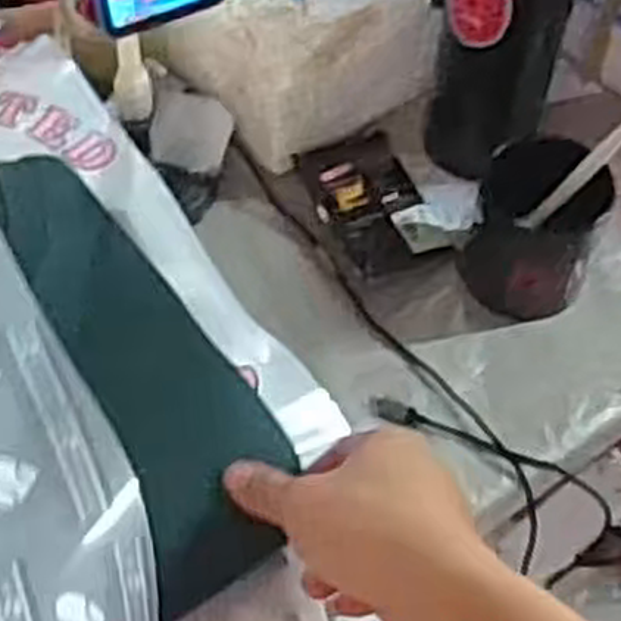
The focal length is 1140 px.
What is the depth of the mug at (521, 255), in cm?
73.8
